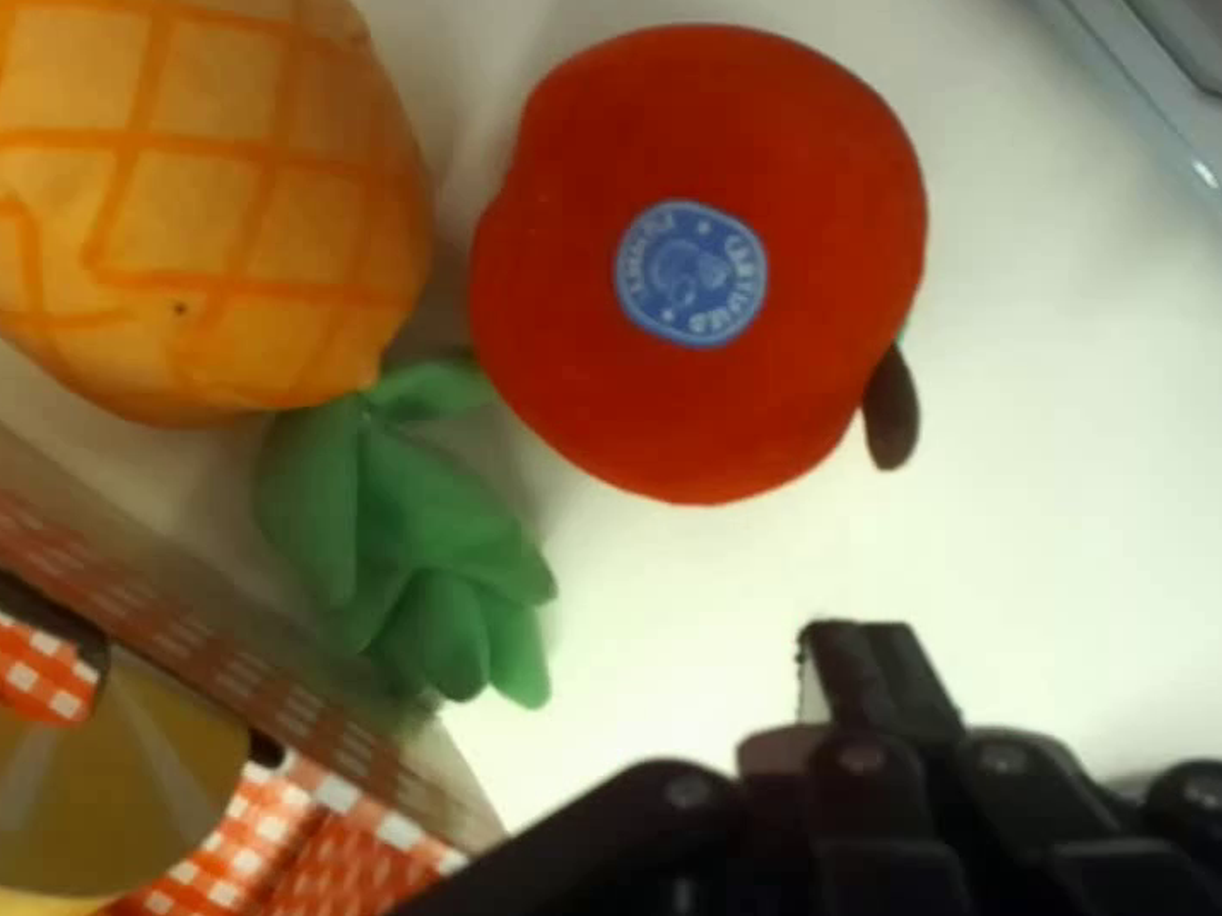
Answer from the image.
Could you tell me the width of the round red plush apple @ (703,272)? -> I'd put it at 2.8 inches.
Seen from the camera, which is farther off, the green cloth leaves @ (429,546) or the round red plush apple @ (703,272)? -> the green cloth leaves
